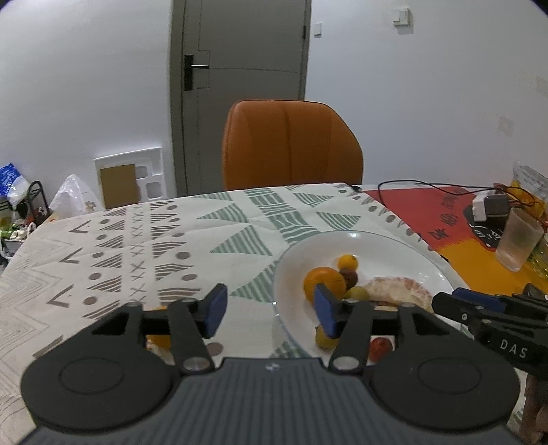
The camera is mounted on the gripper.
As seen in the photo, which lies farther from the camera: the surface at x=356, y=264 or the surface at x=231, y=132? The surface at x=231, y=132, by depth.
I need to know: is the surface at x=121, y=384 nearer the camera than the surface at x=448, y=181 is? yes
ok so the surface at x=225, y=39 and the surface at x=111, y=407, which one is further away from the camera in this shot the surface at x=225, y=39
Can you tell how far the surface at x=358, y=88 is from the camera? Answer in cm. 110.4 cm.
